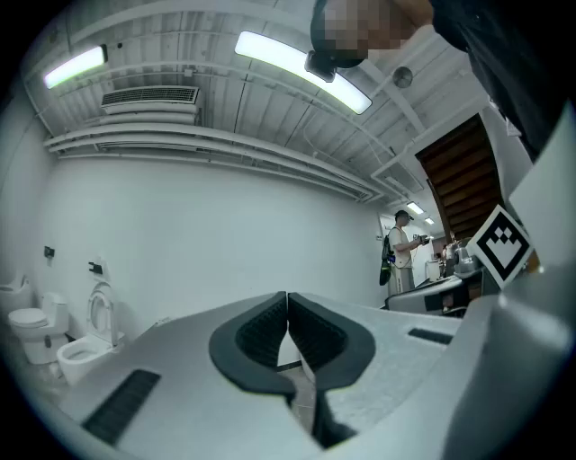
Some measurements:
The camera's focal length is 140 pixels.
Is pixel (291, 251) located more distant from the camera compared to pixel (261, 140)? Answer yes or no. yes
For this image, is pixel (162, 214) less than 2.1 metres away from the camera? Answer yes or no. yes
Find the difference in distance from the camera, pixel (380, 162) versus pixel (279, 135). Give it in metres. Around 0.22 metres deeper.
